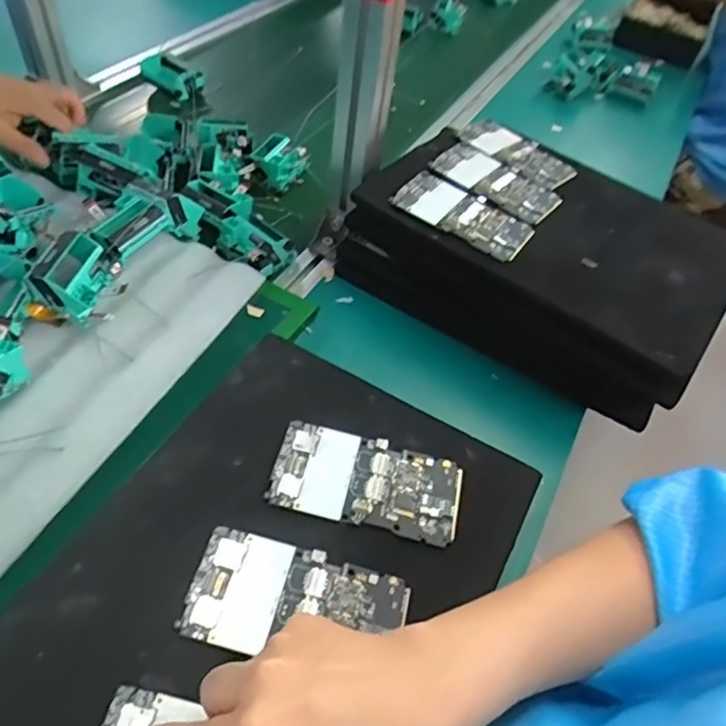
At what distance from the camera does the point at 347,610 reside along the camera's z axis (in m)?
0.351

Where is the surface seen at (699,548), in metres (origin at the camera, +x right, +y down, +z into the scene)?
(0.185, 0.102, 0.318)

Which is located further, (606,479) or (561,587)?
(606,479)

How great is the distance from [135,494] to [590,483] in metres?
1.646

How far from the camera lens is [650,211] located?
2.007ft

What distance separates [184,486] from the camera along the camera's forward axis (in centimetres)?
39.0

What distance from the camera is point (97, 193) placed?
601 millimetres

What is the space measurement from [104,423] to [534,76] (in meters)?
0.801

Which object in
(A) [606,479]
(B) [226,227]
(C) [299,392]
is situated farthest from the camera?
(A) [606,479]

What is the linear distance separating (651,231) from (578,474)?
1.352 m

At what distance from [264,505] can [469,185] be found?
0.383 m

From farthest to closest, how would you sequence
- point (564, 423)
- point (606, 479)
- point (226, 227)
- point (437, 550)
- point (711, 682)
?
point (606, 479), point (226, 227), point (564, 423), point (437, 550), point (711, 682)

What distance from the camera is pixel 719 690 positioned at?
241mm

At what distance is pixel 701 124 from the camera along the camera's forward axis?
0.843 meters

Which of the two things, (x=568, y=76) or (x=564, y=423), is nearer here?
(x=564, y=423)

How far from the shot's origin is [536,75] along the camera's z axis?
2.887 feet

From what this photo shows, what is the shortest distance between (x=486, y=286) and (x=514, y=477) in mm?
175

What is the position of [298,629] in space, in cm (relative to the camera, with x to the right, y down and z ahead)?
(-3.2, 13.2, 28.6)

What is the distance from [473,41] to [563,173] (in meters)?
0.478

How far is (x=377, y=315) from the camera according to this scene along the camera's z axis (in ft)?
1.946

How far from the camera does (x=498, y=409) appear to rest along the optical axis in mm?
555

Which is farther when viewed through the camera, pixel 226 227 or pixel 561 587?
pixel 226 227

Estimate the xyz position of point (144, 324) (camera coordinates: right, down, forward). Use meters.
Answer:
(-0.192, -0.034, 0.508)
